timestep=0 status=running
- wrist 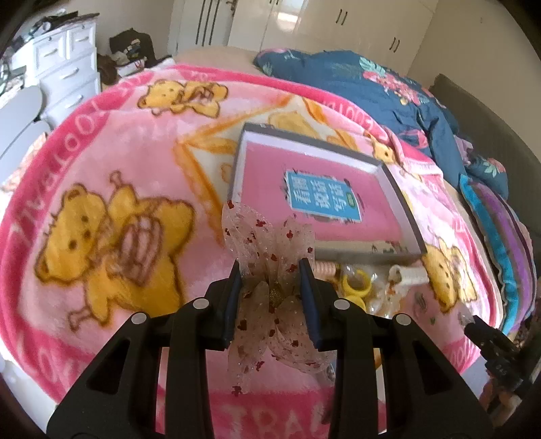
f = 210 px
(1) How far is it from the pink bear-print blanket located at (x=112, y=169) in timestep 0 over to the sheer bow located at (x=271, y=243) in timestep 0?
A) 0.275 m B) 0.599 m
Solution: A)
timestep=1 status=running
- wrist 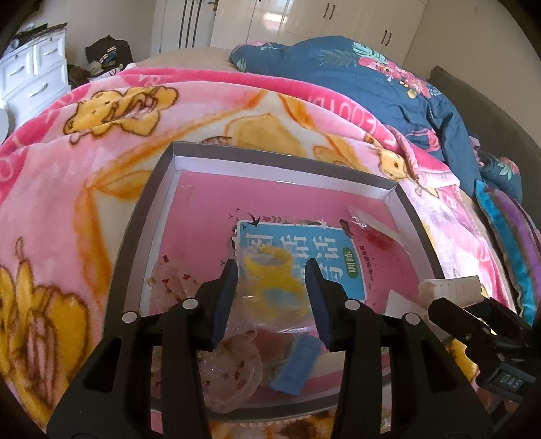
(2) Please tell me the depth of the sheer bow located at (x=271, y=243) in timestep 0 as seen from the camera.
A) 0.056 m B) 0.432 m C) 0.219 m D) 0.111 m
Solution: D)
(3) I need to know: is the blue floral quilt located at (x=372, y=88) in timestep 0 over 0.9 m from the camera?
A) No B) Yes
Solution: A)
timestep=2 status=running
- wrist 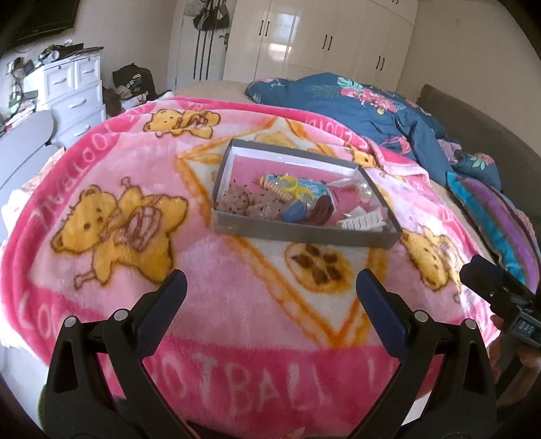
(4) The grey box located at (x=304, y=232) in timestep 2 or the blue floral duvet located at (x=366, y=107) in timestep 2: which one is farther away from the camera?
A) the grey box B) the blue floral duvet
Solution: B)
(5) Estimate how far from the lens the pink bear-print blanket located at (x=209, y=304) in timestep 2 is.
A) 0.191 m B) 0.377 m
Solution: A)
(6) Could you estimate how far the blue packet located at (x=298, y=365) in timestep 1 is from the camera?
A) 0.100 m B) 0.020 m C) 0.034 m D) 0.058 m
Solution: A)
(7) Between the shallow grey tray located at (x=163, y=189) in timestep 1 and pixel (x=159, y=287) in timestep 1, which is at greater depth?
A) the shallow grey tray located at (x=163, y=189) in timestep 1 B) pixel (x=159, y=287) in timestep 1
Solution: A)
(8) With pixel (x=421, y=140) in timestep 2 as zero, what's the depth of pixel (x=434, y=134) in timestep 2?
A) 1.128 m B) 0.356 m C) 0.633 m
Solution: B)
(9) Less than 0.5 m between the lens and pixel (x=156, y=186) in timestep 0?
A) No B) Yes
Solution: B)
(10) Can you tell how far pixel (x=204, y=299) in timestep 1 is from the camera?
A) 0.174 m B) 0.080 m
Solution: B)
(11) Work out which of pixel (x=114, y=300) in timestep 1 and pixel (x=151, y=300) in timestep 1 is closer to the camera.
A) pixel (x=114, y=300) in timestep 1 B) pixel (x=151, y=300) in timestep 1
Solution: A)
